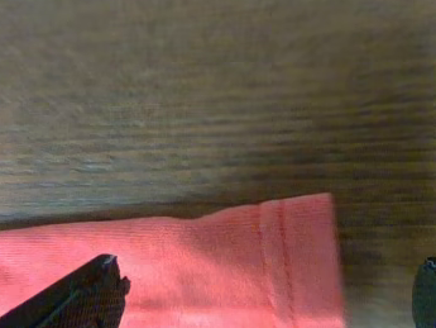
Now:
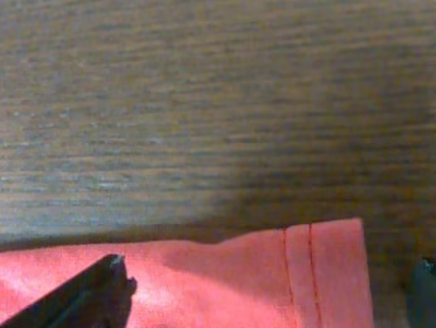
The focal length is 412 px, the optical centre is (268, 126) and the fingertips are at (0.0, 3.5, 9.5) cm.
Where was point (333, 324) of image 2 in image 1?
[302, 291]
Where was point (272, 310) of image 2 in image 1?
[246, 280]
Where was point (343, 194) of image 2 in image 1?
[316, 171]
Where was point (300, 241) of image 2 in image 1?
[272, 215]
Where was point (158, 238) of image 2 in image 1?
[141, 215]
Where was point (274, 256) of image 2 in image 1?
[249, 229]
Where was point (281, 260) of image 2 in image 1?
[254, 233]
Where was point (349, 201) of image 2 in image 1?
[322, 178]
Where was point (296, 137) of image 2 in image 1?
[272, 118]
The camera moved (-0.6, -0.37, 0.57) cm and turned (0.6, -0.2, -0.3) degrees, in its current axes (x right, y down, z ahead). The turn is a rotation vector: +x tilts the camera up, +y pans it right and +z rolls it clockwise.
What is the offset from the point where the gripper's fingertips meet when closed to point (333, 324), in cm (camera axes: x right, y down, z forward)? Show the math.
Same point in image 1: (302, 291)
Lens distortion: small
Corrected for the turn = (302, 291) rotated by (-0.6, 0.2, 0.3) degrees = (303, 296)
Shift in x = 303 - 333 = -30 px
Pixels from centre = 303 - 268 = 35 px
Depth = (focal length * move right - pixels from centre * move ahead) / shift = (412 * (-0.6) - 35 * 0.57) / (-30) = (-247.2 - 19.95) / (-30) = -267.15 / (-30) = 8.9 cm
Right of the camera = (x - centre x) * depth / focal length = (333 - 268) * 8.9 / 412 = 1.4 cm
Down from the camera = (y - centre y) * depth / focal length = (324 - 126) * 8.9 / 412 = 4.3 cm
Offset = (right, down, depth) - fingertips = (1.4, 4.3, 8.9) - (0.0, 3.5, 9.5) = (1.4, 0.8, -0.6) cm
Would the fingertips close on that exact spot? yes
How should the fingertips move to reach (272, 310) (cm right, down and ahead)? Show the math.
Same point in image 1: (246, 280)
Lens distortion: small
Corrected for the turn = (246, 280) rotated by (-0.6, 0.2, 0.3) degrees = (247, 285)
Shift in x = 247 - 272 = -25 px
Pixels from centre = 247 - 268 = -21 px
Depth = (focal length * move right - pixels from centre * move ahead) / shift = (412 * (-0.6) - (-21) * 0.57) / (-25) = (-247.2 - (-11.97)) / (-25) = -235.23 / (-25) = 9.4 cm
Right of the camera = (x - centre x) * depth / focal length = (272 - 268) * 9.4 / 412 = 0.1 cm
Down from the camera = (y - centre y) * depth / focal length = (310 - 126) * 9.4 / 412 = 4.2 cm
Offset = (right, down, depth) - fingertips = (0.1, 4.2, 9.4) - (0.0, 3.5, 9.5) = (0.1, 0.7, -0.1) cm
Would the fingertips close on that exact spot? yes
